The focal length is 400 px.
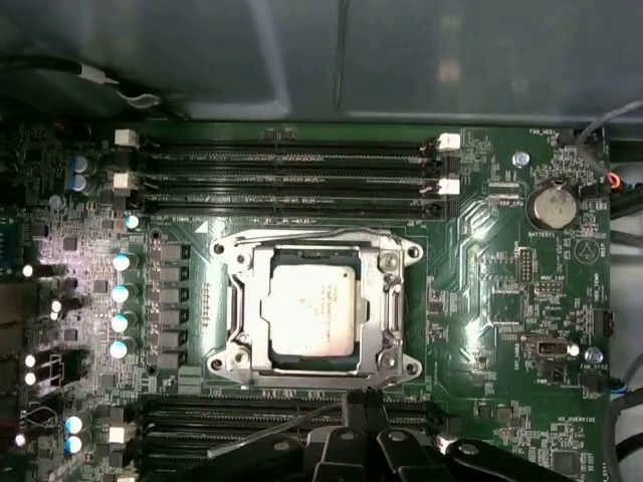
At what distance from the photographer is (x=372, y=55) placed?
13.5 centimetres

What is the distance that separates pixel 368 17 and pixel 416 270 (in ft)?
0.377

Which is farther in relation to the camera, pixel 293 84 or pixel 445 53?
pixel 293 84

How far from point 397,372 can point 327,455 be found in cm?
9.5

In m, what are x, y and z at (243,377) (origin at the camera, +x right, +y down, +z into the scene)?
(-0.036, 0.061, 0.190)

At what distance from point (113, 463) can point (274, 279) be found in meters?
0.108

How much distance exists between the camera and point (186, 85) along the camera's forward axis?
17.0cm

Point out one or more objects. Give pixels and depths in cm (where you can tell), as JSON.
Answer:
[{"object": "cpu cover", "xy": [374, 307], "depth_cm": 18.5}, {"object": "green motherboard", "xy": [483, 300], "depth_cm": 19.1}, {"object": "thin metal lever", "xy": [270, 431]}]

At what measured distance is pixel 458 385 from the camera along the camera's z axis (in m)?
0.190

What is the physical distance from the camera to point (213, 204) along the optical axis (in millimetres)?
193

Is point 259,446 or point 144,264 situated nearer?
point 259,446

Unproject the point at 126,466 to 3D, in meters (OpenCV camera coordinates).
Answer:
(-0.086, 0.097, 0.176)

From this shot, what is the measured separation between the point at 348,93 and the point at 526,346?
143 mm

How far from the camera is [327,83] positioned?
158 millimetres

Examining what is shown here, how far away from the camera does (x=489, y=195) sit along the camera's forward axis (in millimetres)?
193

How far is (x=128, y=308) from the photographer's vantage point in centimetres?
19.4

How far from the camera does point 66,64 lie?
0.478 feet
